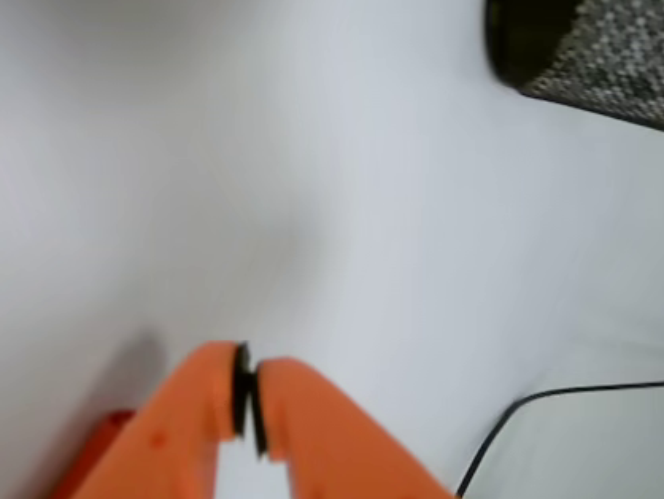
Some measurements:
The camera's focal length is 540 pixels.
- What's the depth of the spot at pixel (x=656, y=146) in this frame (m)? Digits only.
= 0.495
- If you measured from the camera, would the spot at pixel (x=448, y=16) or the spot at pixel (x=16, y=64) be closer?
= spot at pixel (x=16, y=64)
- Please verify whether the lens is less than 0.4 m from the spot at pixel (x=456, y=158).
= Yep
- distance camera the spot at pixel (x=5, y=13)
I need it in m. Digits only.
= 0.067
